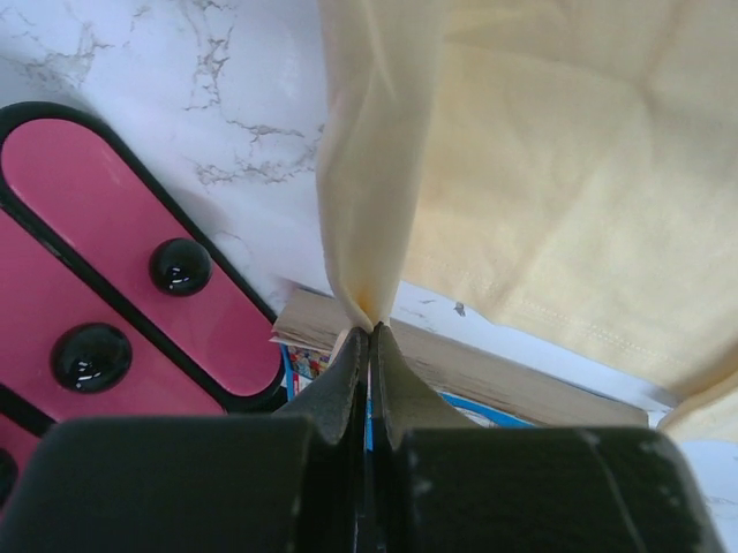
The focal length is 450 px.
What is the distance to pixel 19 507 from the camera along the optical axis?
31mm

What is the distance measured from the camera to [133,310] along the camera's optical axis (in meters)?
0.220

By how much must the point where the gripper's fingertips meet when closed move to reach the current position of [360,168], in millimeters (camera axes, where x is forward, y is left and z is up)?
(26, 4, 61)

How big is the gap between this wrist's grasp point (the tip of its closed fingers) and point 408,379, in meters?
0.053

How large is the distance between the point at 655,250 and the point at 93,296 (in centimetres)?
23.6

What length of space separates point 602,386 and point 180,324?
0.219 meters

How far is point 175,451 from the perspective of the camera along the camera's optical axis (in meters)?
0.033

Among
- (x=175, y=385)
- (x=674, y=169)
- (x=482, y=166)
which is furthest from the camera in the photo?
(x=175, y=385)

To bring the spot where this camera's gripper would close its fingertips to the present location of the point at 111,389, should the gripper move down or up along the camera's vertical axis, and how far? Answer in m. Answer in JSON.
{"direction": "down", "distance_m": 0.033}

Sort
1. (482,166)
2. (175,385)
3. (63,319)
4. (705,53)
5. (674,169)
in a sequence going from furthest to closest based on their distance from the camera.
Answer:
(175,385) → (63,319) → (482,166) → (674,169) → (705,53)

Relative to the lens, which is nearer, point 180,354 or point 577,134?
point 577,134

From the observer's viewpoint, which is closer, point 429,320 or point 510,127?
point 510,127

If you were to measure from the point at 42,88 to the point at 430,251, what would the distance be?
215mm

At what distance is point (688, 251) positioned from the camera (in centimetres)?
15.6

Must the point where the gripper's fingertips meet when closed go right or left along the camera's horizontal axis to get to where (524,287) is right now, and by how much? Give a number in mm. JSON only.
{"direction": "right", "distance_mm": 66}

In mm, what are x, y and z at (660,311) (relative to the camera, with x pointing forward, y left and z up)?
(176, -112, -13)

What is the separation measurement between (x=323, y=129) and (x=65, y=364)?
142 millimetres

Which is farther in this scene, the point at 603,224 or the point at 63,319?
the point at 63,319

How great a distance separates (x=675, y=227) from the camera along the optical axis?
153mm

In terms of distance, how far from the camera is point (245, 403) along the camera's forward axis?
0.860 ft

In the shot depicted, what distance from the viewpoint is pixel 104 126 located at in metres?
0.227

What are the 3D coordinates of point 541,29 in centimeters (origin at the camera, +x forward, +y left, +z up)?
(13.2, -4.9, 7.3)

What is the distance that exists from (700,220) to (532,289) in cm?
6.5

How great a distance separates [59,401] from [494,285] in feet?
0.635

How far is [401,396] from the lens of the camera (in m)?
0.087

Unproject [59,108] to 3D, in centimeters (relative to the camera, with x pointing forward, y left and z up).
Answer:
(21.1, 15.0, 8.0)

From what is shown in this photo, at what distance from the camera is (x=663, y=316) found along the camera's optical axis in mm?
177
